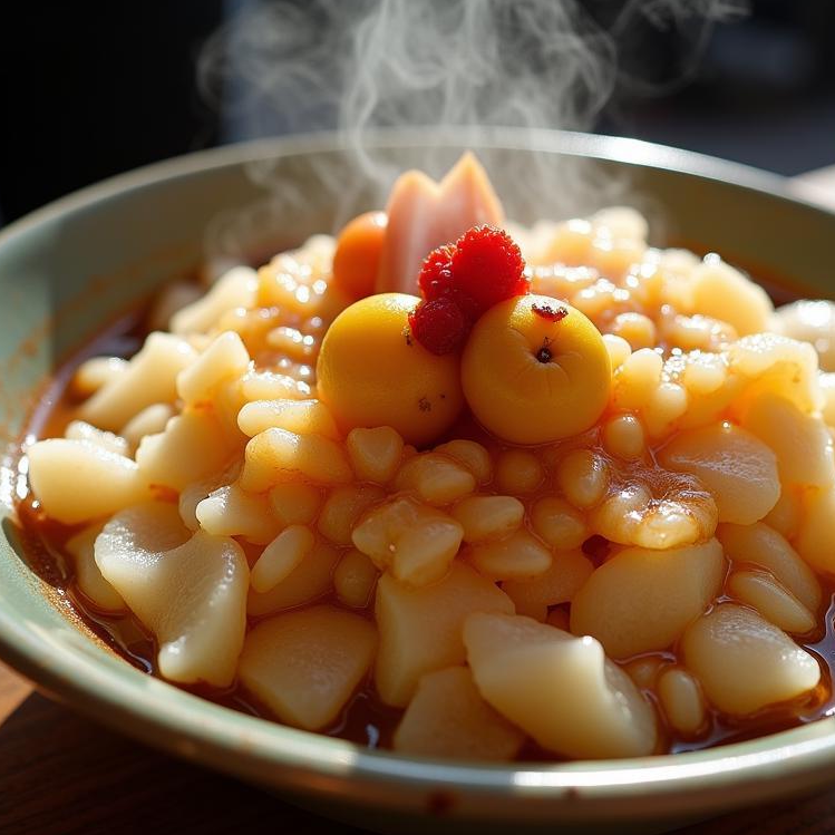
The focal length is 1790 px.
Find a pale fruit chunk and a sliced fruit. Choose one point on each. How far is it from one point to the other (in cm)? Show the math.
Pale fruit chunk: pixel (557, 688), depth ≈ 29.9 cm
Sliced fruit: pixel (180, 590), depth ≈ 32.6 cm
Offset across the image ≈ 6.9 cm
Depth offset = 32.6 - 29.9 = 2.7 cm
Total distance = sqrt(offset across the image^2 + depth offset^2) = sqrt(6.9^2 + 2.7^2) = 7.4 cm
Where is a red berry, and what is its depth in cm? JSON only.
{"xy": [487, 266], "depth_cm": 33.6}
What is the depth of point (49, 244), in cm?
41.2
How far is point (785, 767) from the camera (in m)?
0.27
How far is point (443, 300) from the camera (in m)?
0.34
